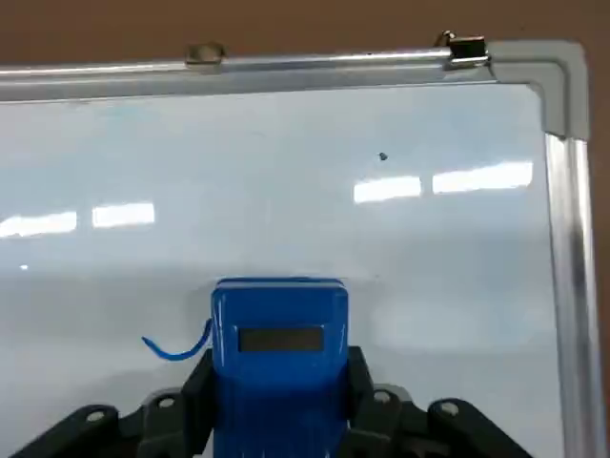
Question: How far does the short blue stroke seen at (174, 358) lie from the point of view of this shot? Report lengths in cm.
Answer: It's 17 cm away.

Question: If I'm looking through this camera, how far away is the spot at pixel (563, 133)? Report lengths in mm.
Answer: It's 169 mm away.

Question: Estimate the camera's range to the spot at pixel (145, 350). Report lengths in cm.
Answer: 17 cm from the camera.

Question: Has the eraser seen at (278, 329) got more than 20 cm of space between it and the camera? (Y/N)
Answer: N

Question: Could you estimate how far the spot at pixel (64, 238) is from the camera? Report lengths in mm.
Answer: About 167 mm.

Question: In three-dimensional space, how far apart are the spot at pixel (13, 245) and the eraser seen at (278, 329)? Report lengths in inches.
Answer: Just about 5 in.

